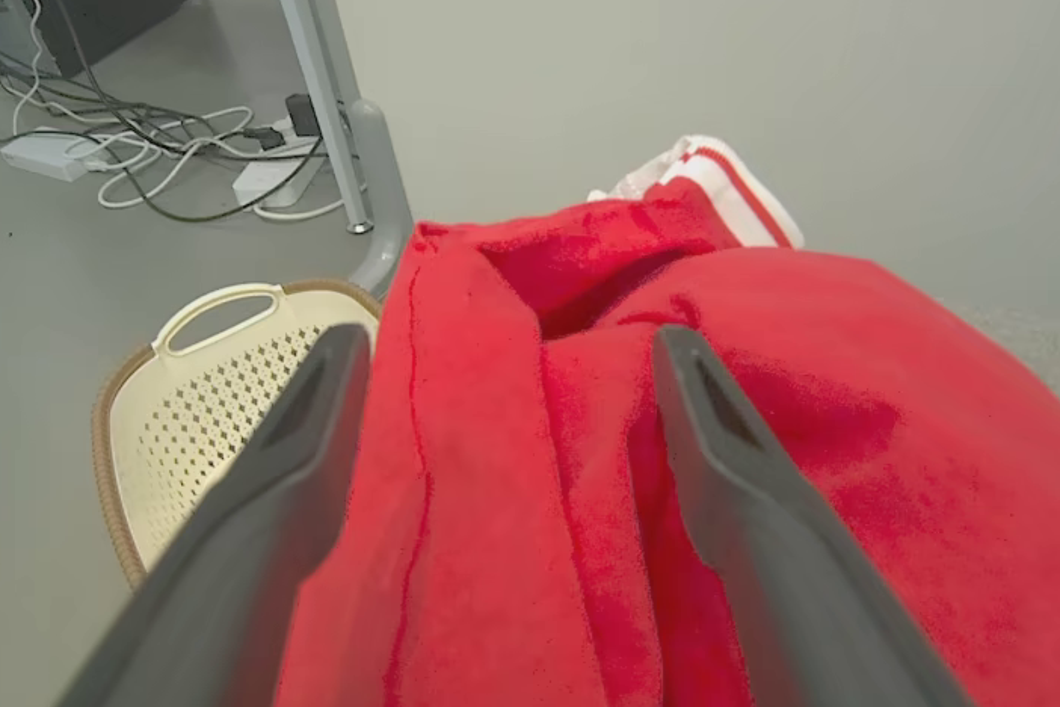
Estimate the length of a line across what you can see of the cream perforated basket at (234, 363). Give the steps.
Physical span ≈ 24.5 cm
Edge pixels: (101, 505), (311, 281)
Span in pixels = √((311 - 101)² + (505 - 281)²) = 307 px
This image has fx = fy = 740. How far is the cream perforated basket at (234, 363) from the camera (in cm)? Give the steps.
Distance = focal length · physical span / span in pixels = 740 · 24.5 / 307 = 59.1 cm
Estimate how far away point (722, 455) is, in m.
0.084
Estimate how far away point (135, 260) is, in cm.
104.2
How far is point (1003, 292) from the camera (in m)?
0.534
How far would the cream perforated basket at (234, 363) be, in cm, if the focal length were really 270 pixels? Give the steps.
Distance = focal length · physical span / span in pixels = 270 · 24.5 / 307 = 21.5 cm
